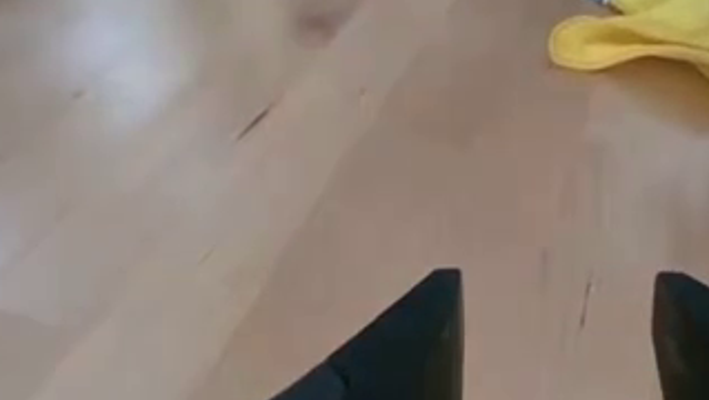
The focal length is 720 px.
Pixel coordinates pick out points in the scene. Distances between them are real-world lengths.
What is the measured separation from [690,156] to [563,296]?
10.9cm

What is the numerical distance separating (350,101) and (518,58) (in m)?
0.098

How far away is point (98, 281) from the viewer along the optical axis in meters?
0.296

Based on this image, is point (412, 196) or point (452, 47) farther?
point (452, 47)

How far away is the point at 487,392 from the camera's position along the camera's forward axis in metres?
0.238

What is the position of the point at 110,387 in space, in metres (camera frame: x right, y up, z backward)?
(-0.080, -0.063, -0.259)

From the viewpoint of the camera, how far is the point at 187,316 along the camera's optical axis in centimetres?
27.8

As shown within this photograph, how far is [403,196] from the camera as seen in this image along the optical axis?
1.031 feet

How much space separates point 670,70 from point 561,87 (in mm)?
64

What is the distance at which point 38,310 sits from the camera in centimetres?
28.9

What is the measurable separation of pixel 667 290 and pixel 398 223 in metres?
0.211

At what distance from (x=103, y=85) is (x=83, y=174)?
73 millimetres

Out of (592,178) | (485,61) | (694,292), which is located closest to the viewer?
(694,292)

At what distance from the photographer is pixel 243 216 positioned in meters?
0.315

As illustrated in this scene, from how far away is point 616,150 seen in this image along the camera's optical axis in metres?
0.323

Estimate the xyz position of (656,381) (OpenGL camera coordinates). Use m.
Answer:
(0.103, -0.062, -0.232)

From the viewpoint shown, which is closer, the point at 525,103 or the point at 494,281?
the point at 494,281

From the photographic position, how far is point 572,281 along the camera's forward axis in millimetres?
268

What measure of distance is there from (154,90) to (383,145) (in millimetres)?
130

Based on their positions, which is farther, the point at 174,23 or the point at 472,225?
the point at 174,23

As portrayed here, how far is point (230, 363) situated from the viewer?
26.0cm

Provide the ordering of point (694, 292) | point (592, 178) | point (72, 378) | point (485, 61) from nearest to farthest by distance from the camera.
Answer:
1. point (694, 292)
2. point (72, 378)
3. point (592, 178)
4. point (485, 61)

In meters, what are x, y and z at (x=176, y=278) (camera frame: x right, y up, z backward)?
(-0.066, -0.030, -0.293)
